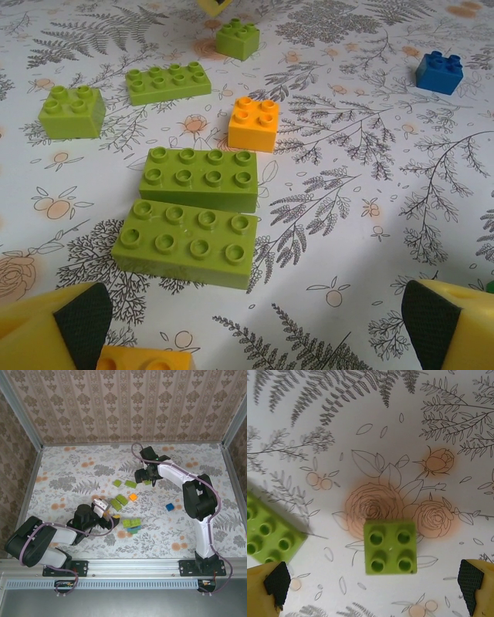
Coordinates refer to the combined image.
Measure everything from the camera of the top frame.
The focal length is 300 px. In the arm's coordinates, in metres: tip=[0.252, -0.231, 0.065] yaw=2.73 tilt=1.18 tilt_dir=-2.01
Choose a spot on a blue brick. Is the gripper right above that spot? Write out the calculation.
Blue brick: at (439, 72)
Spot straight below the gripper: (247, 340)
Gap right in the picture ≈ 0.170 m
Gap up in the picture ≈ 0.213 m
Picture right, in the arm's axes = (cos(yaw), sin(yaw)) = (cos(2.73), sin(2.73)) = (-0.916, 0.400)
Picture up, in the arm's axes = (-sin(yaw), cos(yaw)) = (-0.400, -0.916)
Move = gap right * picture right + gap up * picture up = 0.170 * (-0.916, 0.400) + 0.213 * (-0.400, -0.916) = (-0.241, -0.127) m
New position = tip + move = (0.252, -0.231) + (-0.241, -0.127) = (0.011, -0.358) m
Distance to move = sqrt((-0.241)^2 + (-0.127)^2) = 0.272 m
Lined up (within 0.02 m)? 0.272 >= 0.02, so no
